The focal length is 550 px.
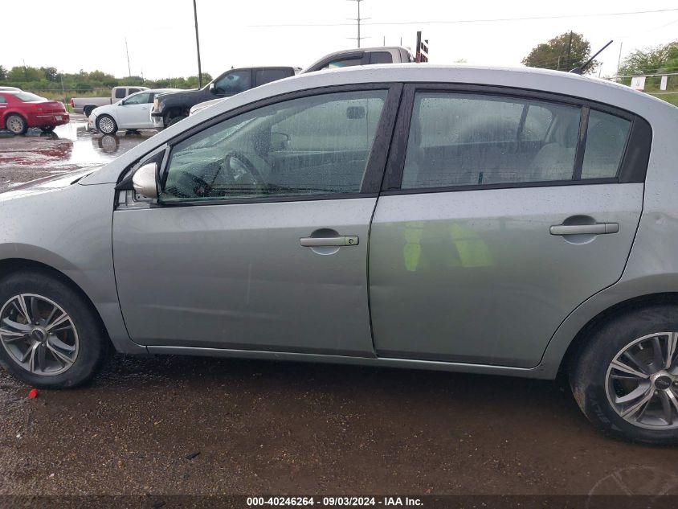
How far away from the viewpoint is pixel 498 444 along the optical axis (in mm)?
2672

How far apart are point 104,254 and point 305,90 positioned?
1.34m

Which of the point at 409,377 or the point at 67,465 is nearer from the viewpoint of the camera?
the point at 67,465

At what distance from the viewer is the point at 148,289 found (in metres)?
2.86

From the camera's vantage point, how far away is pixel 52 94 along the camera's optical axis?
156 feet

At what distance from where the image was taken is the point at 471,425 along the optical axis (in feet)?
9.26

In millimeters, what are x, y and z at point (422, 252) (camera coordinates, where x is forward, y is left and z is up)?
(2520, -385, 7)

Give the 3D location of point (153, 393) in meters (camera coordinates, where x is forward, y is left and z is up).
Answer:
(3.16, 1.07, -0.80)

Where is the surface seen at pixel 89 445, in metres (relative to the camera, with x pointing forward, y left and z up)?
(2.68, 1.22, -0.93)

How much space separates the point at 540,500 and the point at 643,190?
4.57 feet

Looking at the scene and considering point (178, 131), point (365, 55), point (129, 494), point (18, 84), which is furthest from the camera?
point (18, 84)

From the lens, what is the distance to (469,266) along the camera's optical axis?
2.49 metres

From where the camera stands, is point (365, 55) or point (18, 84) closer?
point (365, 55)

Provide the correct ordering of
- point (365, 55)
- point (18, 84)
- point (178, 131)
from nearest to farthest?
point (178, 131) → point (365, 55) → point (18, 84)

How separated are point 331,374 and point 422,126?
1593 mm

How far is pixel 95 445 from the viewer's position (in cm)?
269

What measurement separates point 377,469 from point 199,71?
111ft

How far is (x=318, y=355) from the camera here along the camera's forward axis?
2.84m

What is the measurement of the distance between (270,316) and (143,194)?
2.85 feet

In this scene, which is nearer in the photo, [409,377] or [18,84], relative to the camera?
[409,377]

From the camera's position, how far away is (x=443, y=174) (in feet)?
8.47

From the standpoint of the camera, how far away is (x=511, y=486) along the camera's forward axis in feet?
7.81

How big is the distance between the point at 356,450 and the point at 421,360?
1.76ft
